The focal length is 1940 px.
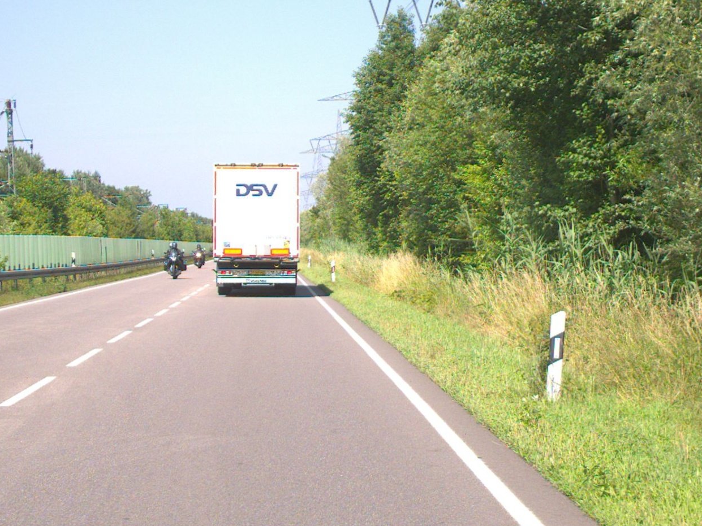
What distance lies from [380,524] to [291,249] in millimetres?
46130

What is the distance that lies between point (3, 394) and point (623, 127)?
57.8ft

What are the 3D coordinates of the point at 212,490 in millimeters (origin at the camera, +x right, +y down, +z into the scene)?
(-853, 1397, 11960)

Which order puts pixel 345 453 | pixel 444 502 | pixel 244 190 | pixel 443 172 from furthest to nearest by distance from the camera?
pixel 443 172 > pixel 244 190 > pixel 345 453 > pixel 444 502

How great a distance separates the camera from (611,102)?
3457 cm

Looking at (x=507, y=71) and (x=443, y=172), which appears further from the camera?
(x=443, y=172)

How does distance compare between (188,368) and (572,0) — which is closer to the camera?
(188,368)

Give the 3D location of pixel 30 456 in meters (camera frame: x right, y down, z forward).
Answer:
(-2.27, 1.37, 13.67)

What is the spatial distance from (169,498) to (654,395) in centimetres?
809

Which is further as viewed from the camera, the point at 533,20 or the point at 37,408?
the point at 533,20

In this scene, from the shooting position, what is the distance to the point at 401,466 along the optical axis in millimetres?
13273

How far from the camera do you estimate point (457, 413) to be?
17.4 metres

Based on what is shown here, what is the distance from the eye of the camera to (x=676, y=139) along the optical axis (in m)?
32.2

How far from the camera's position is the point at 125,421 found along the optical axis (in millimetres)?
16496

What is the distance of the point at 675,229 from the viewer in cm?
3285

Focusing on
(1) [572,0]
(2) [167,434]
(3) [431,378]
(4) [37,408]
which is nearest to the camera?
(2) [167,434]

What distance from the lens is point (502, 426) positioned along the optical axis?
52.9ft

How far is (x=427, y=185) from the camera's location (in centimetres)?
7248

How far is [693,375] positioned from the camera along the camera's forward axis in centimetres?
1935

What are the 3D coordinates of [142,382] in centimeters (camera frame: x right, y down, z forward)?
(-225, 129, 2093)

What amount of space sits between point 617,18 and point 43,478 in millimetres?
22230

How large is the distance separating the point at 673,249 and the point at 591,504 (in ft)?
80.2

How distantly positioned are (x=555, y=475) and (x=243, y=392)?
7103mm
